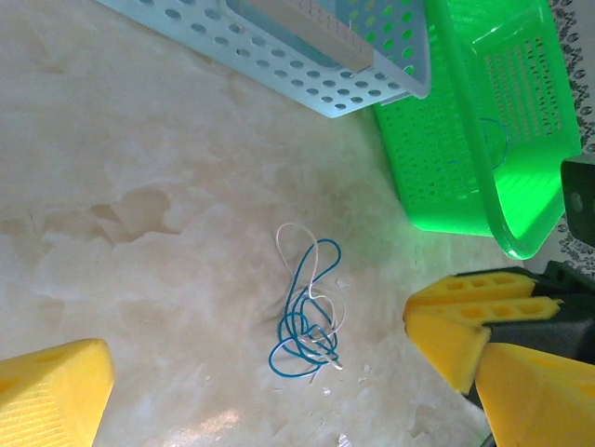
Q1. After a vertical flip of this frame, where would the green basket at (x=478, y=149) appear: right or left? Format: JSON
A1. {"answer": "right"}

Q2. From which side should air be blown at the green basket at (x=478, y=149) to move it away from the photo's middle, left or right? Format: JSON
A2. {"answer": "left"}

